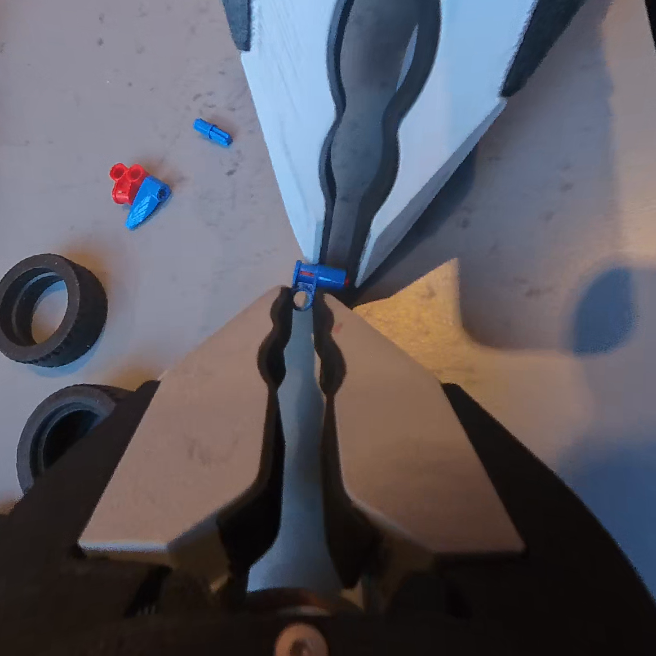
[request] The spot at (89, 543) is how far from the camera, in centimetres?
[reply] 6.2 centimetres
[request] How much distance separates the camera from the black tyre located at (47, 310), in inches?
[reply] 7.1 inches
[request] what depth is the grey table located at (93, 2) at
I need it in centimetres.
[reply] 21.5 centimetres
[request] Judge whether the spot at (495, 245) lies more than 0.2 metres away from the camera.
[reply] no
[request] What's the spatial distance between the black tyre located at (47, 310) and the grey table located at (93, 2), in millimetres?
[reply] 152 millimetres
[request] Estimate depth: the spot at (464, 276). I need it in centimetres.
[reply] 14.8 centimetres
